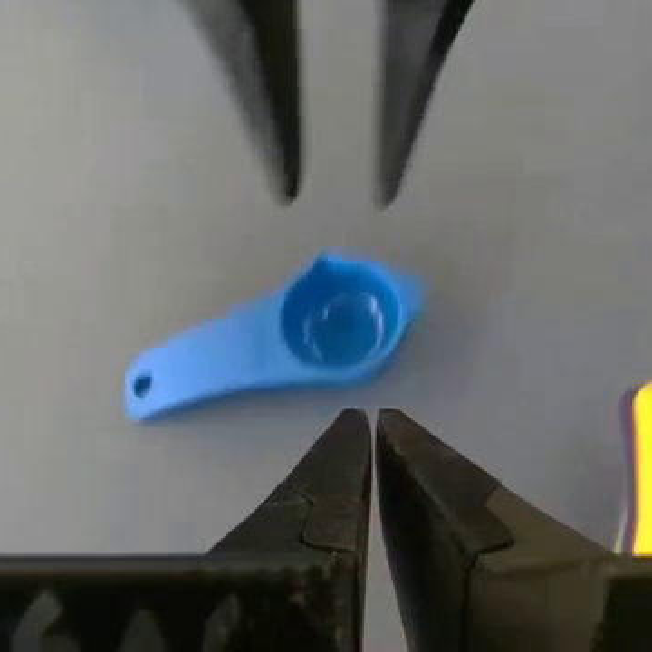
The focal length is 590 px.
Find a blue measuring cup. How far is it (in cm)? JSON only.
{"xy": [278, 337], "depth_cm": 23.6}
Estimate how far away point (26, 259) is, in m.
0.299
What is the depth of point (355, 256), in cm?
26.5
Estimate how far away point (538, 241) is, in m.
0.252
